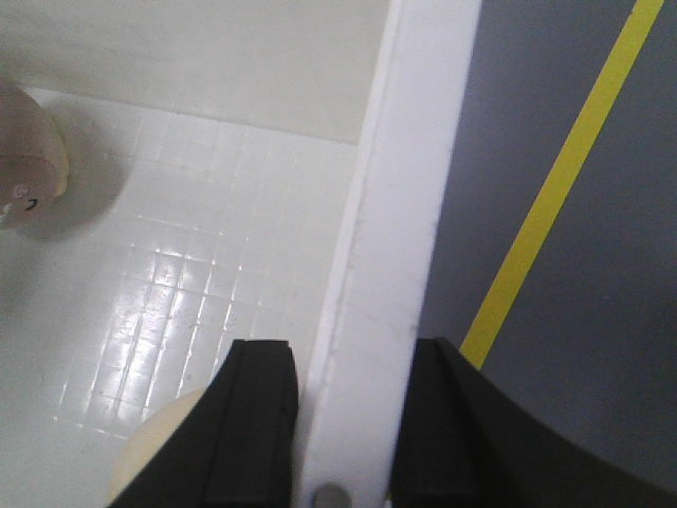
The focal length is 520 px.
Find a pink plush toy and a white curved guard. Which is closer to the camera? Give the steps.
Pink plush toy: pixel (34, 161), depth ≈ 33.0 cm
White curved guard: pixel (353, 394), depth ≈ 8.7 cm
Depths: 8.7 < 33.0
Closer to the camera: white curved guard
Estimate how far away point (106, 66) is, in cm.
30.4
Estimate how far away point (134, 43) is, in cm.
27.1
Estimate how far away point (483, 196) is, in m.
1.109
